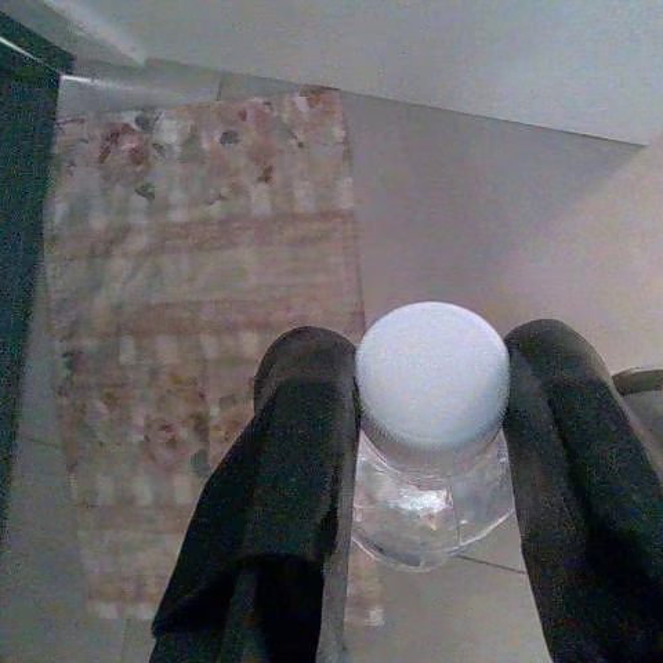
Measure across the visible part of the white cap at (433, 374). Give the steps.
True span ≈ 2.8 cm
Endpoints: (433, 303), (433, 467)
Apparent span = 467 − 303 = 164 px
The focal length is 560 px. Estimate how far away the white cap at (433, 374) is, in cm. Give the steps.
Distance = focal length × true span / apparent span = 560 × 2.8 / 164 = 9.6 cm
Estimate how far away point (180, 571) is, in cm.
6.0
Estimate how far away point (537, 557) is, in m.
0.078
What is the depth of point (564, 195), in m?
0.597
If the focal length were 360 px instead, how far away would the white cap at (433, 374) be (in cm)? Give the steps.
Distance = focal length × true span / apparent span = 360 × 2.8 / 164 = 6.1 cm
